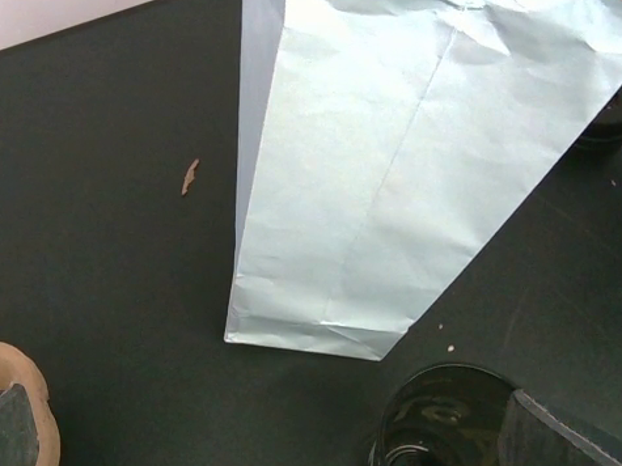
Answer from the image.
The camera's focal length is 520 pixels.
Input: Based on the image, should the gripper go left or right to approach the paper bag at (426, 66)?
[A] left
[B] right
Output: B
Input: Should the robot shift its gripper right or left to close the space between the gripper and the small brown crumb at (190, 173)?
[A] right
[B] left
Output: B
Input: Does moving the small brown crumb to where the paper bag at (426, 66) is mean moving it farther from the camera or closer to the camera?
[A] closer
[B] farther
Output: A
